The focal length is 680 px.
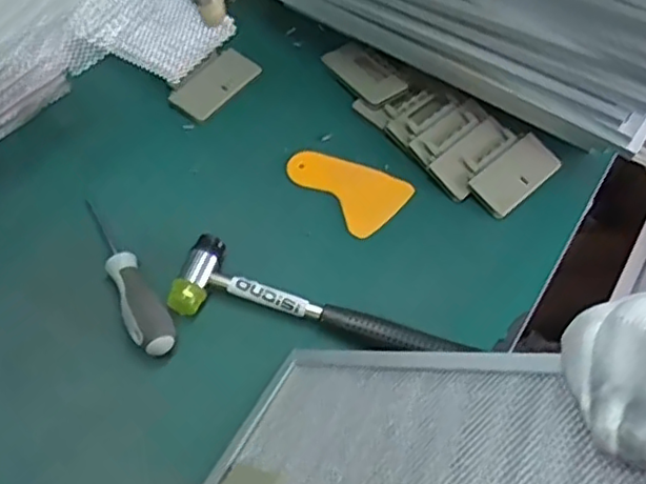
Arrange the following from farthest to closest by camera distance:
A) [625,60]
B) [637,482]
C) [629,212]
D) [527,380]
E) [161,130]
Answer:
[629,212], [161,130], [625,60], [527,380], [637,482]

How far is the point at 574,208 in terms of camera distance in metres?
0.568

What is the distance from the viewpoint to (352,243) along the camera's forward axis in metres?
0.554

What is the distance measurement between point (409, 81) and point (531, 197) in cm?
15.9

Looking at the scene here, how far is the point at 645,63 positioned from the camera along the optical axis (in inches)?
19.23

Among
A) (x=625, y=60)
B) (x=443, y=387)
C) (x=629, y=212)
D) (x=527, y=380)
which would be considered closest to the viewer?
(x=527, y=380)

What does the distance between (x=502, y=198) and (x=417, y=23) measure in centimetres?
16.1

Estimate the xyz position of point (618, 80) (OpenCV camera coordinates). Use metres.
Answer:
(0.221, -0.121, 0.510)

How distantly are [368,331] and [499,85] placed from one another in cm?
23.6

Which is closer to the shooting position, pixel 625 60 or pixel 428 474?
pixel 428 474

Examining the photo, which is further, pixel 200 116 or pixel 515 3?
pixel 200 116

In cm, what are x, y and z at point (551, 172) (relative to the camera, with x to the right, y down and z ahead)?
(20.1, -6.2, 59.9)

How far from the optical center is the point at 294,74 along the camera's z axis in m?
0.648

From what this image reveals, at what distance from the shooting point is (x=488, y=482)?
30.7cm

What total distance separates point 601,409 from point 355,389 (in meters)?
0.178

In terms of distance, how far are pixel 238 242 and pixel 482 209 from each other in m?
0.205

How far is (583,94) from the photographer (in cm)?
53.1

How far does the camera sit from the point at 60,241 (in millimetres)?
533

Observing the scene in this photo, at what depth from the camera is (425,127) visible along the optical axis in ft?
1.961

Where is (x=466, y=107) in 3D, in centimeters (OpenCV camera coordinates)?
(12.9, -12.0, 61.1)

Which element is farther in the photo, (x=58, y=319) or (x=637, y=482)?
(x=58, y=319)

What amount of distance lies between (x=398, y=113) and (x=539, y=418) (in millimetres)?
364

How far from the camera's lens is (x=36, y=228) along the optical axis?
0.538m
